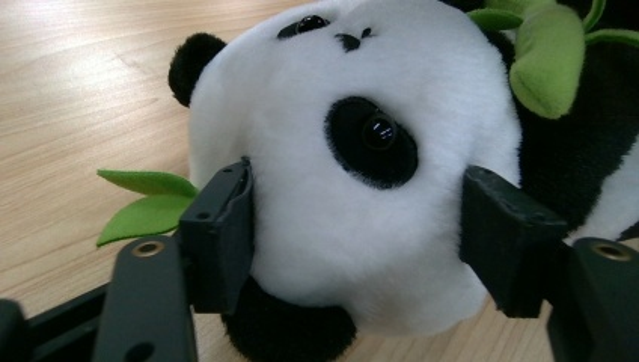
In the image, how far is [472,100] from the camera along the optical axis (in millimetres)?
82

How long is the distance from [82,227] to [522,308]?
0.162m

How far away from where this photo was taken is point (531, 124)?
0.089 metres

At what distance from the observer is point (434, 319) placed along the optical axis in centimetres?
9.0

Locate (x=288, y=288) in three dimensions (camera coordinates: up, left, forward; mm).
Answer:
(-26, 8, 81)

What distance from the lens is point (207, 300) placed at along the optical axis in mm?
69

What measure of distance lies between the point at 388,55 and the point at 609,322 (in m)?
0.067

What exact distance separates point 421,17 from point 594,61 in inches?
2.34

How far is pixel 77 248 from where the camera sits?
0.441ft

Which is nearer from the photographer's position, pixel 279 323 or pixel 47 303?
pixel 279 323

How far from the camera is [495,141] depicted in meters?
0.085

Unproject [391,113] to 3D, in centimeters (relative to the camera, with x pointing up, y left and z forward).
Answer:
(1.7, -1.7, 8.0)

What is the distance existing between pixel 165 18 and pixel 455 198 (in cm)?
26.4

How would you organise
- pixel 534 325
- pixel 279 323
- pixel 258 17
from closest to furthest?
pixel 279 323, pixel 534 325, pixel 258 17

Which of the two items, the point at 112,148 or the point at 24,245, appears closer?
the point at 24,245

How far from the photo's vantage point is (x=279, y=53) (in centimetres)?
8.6

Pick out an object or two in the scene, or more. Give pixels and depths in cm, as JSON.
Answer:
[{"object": "panda", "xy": [354, 187], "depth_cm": 7.9}, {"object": "tabletop", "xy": [68, 83], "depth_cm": 18.8}]

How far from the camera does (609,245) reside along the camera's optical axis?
2.44 inches
